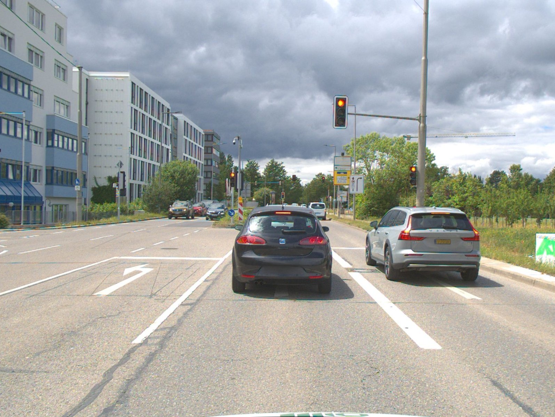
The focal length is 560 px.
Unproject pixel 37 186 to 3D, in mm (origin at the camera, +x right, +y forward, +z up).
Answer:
(-23809, 56411, 2051)

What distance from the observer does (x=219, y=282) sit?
11.0 m

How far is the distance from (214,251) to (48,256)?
4.92 m

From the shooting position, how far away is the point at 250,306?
8556mm

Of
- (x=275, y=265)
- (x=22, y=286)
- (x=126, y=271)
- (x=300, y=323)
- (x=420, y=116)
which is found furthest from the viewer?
(x=420, y=116)

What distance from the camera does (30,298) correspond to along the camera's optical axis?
9.04 m

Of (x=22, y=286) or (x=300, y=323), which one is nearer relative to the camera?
(x=300, y=323)

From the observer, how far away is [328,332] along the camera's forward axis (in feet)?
22.2

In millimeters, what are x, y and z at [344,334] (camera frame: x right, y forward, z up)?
(813, 6722, -1445)

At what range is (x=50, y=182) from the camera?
193ft

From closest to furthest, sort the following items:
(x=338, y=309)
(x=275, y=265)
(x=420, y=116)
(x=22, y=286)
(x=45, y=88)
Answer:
(x=338, y=309)
(x=275, y=265)
(x=22, y=286)
(x=420, y=116)
(x=45, y=88)

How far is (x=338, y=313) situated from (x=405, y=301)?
157 cm

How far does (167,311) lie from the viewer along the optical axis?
26.3 ft

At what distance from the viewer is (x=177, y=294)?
31.5 ft

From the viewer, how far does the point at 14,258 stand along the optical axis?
15692 millimetres

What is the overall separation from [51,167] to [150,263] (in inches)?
1916

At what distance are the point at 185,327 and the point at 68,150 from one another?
59.5 metres

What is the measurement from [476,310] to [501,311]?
42 cm

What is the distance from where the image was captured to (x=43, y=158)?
57577 mm

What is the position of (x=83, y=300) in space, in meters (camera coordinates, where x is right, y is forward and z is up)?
(-3.02, 8.84, -1.37)

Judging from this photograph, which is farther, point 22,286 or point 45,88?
point 45,88

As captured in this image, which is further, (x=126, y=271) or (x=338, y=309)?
(x=126, y=271)

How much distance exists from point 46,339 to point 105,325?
0.86m
